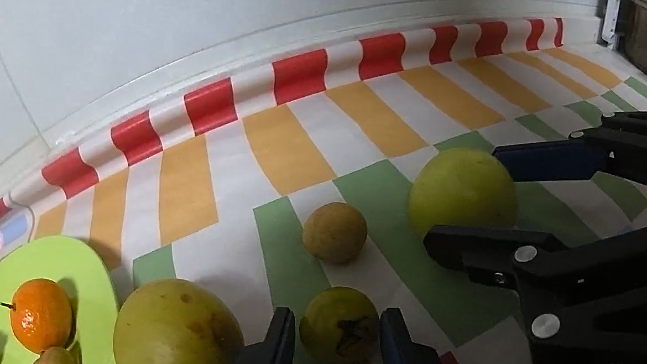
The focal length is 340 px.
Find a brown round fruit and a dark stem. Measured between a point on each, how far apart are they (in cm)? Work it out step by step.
Brown round fruit: at (334, 233), depth ~ 14.5 cm
Dark stem: at (339, 334), depth ~ 10.7 cm
Difference across the image ~ 3.3 cm
Depth difference = 14.5 - 10.7 = 3.8 cm
Straight-line distance = sqrt(difference across the image**2 + depth difference**2) = sqrt(3.3**2 + 3.8**2) = 5.0 cm
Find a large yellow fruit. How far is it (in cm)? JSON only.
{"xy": [175, 339], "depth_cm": 9.5}
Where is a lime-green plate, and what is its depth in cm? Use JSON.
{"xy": [92, 265], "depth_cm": 15.0}
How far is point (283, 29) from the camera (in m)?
0.242
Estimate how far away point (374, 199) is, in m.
0.183
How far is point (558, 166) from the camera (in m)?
0.128
